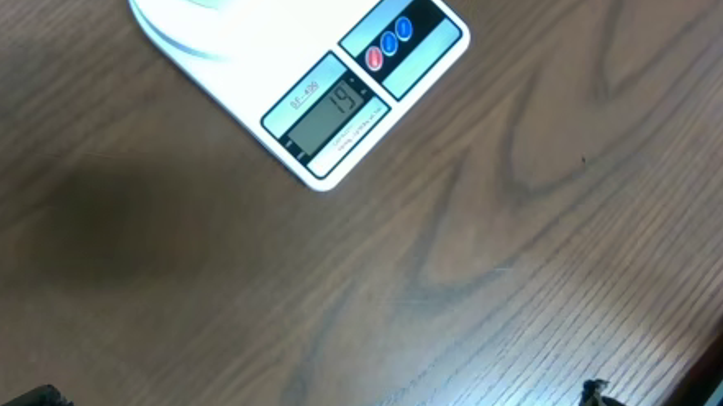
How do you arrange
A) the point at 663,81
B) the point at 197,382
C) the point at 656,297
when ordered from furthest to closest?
the point at 663,81
the point at 656,297
the point at 197,382

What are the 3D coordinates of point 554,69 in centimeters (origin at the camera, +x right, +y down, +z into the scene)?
(13.3, -9.2, 38.3)

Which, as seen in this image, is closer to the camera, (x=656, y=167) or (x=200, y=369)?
(x=200, y=369)

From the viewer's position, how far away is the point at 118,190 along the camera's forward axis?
0.34 metres

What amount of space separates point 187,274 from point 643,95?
0.33 meters

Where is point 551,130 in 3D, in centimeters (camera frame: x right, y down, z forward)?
(12.8, -4.9, 37.2)

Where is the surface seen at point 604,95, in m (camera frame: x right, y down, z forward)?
(0.166, -0.073, 0.381)

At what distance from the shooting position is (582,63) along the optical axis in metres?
0.39

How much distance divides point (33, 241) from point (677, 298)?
0.42 metres

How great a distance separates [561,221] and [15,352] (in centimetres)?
35.9

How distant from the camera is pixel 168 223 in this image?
0.34 metres

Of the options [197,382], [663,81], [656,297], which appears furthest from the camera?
[663,81]

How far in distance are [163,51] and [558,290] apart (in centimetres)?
30.0

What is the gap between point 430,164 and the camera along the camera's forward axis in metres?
0.36

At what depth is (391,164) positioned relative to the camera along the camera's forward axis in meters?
0.36

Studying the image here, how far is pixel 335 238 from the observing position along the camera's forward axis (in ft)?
1.13

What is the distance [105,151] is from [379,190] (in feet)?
0.60

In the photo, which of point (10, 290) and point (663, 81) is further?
point (663, 81)

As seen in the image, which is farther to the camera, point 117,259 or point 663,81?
point 663,81

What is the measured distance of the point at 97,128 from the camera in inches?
13.75

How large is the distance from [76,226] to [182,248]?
7.1 cm

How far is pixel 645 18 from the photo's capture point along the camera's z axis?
0.40 m

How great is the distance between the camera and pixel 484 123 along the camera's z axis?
0.37 metres
